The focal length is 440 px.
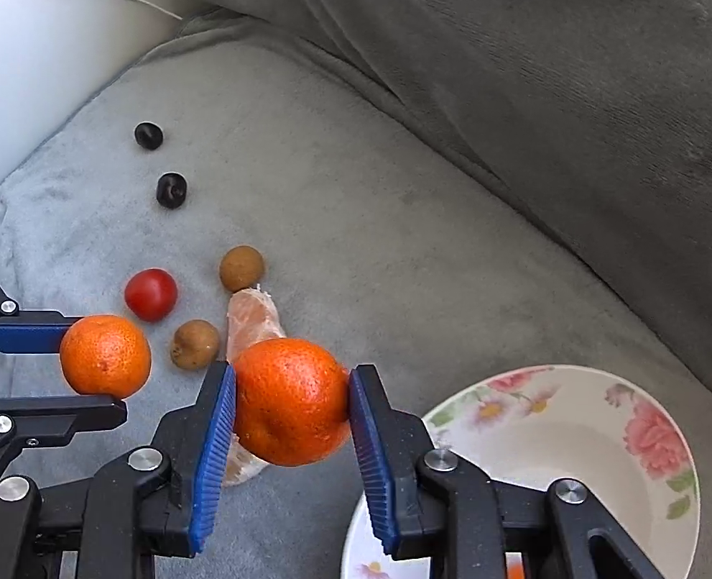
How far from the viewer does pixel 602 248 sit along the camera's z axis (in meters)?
0.212

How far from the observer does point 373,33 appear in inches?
9.22

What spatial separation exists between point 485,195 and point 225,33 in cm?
27.7

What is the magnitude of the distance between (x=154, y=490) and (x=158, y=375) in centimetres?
18.6

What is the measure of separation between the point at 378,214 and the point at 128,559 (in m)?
0.234

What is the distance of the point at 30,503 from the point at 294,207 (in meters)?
0.235

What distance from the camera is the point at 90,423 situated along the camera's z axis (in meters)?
0.148

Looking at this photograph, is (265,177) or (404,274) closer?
(404,274)

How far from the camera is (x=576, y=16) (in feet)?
0.399

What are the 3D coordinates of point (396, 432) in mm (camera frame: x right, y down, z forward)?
(10, 32, 96)

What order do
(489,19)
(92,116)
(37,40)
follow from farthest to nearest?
(92,116), (37,40), (489,19)

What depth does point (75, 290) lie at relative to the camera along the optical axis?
26.6cm

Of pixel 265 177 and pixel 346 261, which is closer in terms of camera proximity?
pixel 346 261

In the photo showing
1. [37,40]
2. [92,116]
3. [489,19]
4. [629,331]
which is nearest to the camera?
[489,19]

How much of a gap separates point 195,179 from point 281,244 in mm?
90

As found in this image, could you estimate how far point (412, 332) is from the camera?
234 millimetres

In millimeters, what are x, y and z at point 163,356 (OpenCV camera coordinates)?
(-113, 41, 242)

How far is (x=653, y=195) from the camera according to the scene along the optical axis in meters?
0.152

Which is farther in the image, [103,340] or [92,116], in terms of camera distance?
[92,116]

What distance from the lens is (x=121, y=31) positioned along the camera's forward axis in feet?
1.078

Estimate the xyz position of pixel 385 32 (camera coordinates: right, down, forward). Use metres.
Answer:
(0.022, -0.147, 0.225)

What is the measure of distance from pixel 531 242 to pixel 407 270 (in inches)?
3.03

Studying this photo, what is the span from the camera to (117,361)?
0.160 metres
